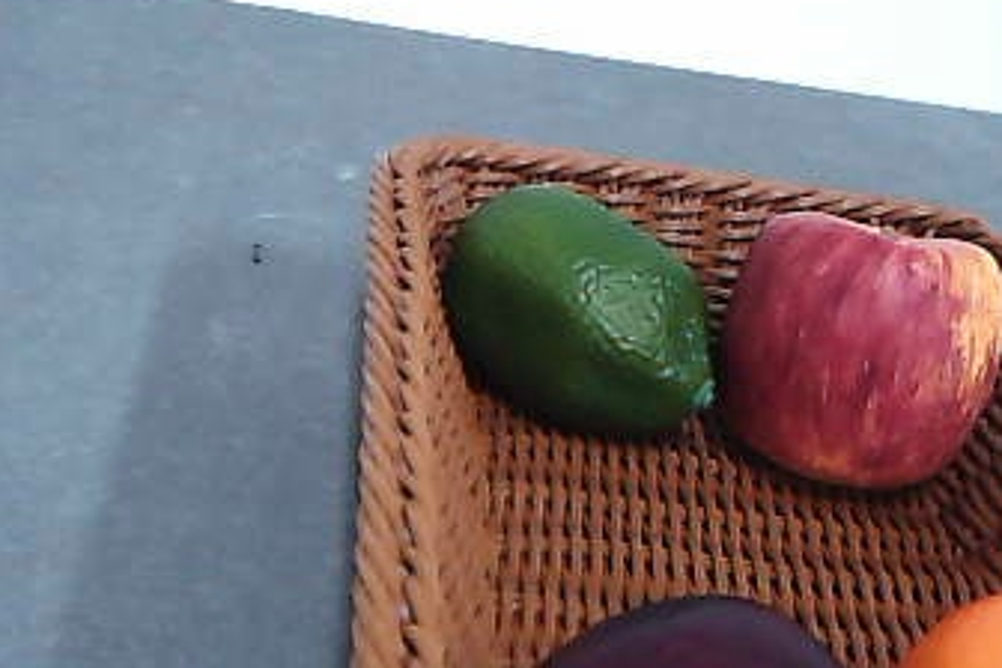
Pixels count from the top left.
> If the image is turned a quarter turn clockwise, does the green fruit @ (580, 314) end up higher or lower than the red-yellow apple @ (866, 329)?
Higher.
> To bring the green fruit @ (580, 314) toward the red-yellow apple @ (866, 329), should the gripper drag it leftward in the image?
No.
